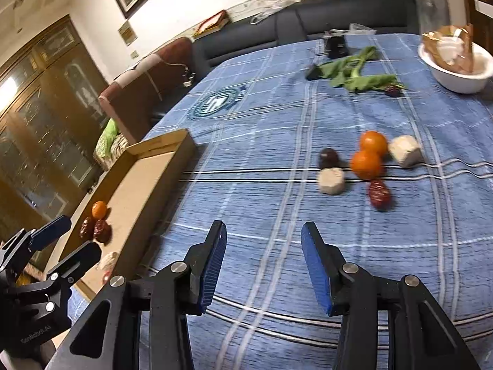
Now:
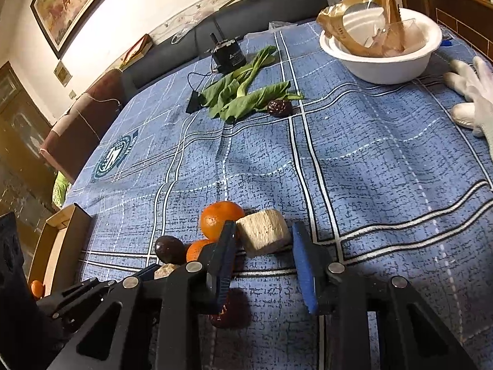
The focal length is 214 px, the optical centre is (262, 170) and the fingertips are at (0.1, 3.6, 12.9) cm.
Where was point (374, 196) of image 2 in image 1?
[455, 148]
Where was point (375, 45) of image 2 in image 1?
[454, 64]
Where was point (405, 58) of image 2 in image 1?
[472, 77]
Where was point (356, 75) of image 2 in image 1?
[439, 82]
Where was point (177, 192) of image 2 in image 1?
[320, 127]
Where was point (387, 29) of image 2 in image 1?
[464, 57]
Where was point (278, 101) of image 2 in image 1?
[392, 85]
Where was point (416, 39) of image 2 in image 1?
[480, 67]
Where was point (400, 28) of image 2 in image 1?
[471, 57]
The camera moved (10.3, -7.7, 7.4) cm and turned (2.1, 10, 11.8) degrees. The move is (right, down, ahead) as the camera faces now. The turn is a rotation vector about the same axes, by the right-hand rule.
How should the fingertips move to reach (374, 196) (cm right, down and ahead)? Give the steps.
Match in image 1: (455, 148)
Lens distortion: too large to triangulate
Depth ~ 12.9 cm
Right of the camera ~ 7.5 cm
Down from the camera ~ 1.7 cm
From the fingertips = (right, down, depth) - fingertips = (7.5, 1.7, 12.9) - (0.1, 3.6, 12.9) = (7.4, -1.9, 0.0) cm
Is that point where the fingertips would close? no
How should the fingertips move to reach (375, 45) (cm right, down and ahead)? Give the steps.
Match in image 1: (454, 64)
Lens distortion: too large to triangulate
Depth ~ 17.5 cm
Right of the camera ~ 12.0 cm
Down from the camera ~ -13.3 cm
From the fingertips = (right, down, depth) - fingertips = (12.0, -13.3, 17.5) - (0.1, 3.6, 12.9) = (11.9, -16.9, 4.6) cm
Is that point where the fingertips would close? no
